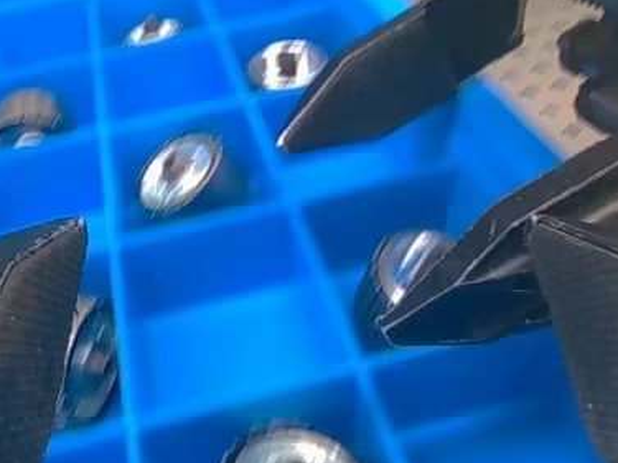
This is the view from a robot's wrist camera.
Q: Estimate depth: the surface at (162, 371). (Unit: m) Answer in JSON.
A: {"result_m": 0.181}
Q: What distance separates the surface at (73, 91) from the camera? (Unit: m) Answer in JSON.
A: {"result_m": 0.241}
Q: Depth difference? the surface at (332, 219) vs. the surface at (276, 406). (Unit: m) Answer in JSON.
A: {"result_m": 0.043}
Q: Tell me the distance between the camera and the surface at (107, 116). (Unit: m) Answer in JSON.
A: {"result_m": 0.224}
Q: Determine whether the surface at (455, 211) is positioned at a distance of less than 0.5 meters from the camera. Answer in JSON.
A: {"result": true}
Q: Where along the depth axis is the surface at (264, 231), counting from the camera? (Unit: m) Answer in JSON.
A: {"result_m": 0.186}
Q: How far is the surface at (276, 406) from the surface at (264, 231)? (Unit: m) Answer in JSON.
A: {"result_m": 0.055}
